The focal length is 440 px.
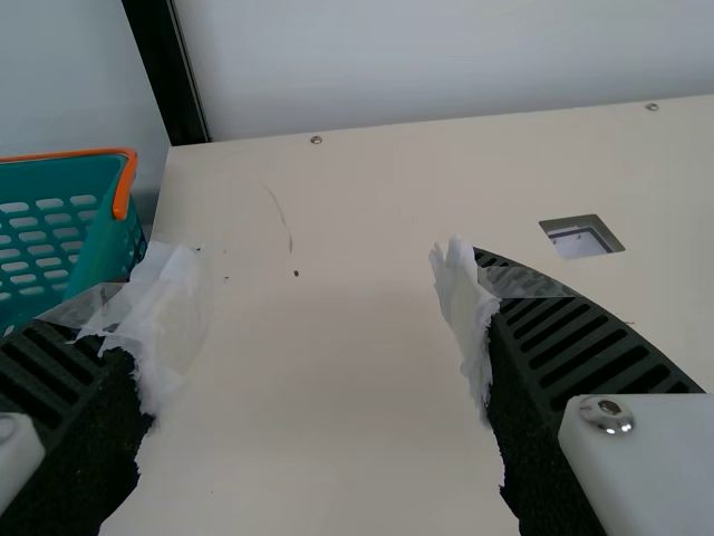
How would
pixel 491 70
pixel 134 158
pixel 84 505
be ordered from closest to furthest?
1. pixel 84 505
2. pixel 134 158
3. pixel 491 70

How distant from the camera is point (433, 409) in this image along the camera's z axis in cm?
29.5

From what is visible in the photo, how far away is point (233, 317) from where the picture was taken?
341mm

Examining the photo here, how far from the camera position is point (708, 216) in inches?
16.76

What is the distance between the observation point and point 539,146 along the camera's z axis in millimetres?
497

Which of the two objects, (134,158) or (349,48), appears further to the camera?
(349,48)

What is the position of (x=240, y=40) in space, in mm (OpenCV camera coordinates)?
(-127, -239, 469)

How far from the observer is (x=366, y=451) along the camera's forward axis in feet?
0.91

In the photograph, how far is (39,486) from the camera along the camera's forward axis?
6.8cm

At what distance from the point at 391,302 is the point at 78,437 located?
0.942 feet

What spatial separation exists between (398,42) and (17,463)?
0.53 meters

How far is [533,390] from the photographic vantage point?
7.8cm

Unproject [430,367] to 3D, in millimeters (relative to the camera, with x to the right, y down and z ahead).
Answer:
(53, 77, 315)

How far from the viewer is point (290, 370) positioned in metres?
0.31

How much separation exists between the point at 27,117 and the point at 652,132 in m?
0.73

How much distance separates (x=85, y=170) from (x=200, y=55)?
0.569ft

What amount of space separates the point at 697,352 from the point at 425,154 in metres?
0.30

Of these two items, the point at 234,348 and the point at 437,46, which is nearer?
the point at 234,348

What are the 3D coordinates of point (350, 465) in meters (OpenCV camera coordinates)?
(-0.004, 0.128, 0.271)

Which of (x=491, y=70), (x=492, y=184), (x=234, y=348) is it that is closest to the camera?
(x=234, y=348)

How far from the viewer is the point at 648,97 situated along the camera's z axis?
593 mm

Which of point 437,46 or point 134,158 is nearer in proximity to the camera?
point 134,158

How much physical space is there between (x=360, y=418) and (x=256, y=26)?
410 mm
